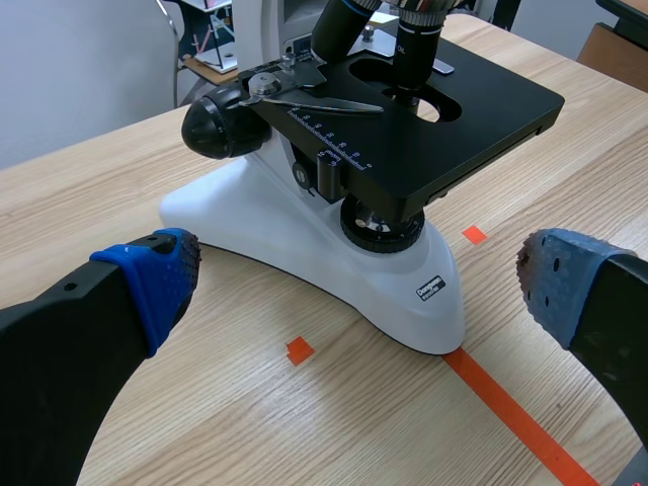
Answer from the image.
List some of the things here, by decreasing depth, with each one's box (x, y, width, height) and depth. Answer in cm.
- orange tape: [463, 226, 25, 19], 40.4 cm
- orange tape: [287, 336, 28, 30], 32.5 cm
- orange tape: [443, 347, 155, 139], 28.5 cm
- white and black microscope: [160, 0, 404, 354], 20.2 cm

